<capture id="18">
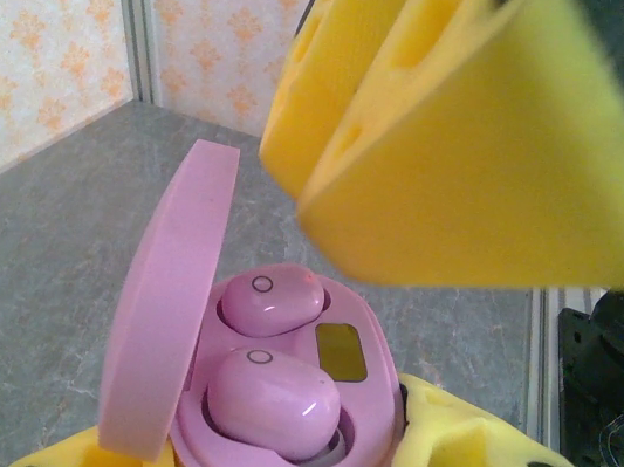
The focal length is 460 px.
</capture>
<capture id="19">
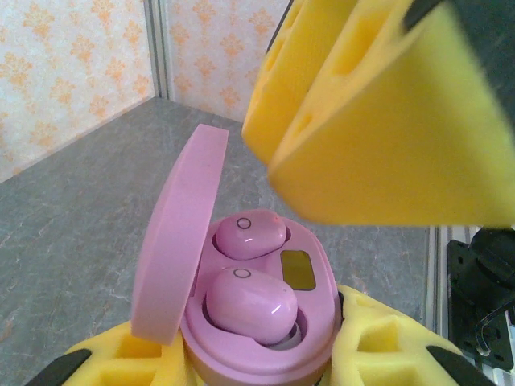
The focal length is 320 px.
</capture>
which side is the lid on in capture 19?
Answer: Left.
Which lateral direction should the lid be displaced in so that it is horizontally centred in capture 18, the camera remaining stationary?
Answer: Right.
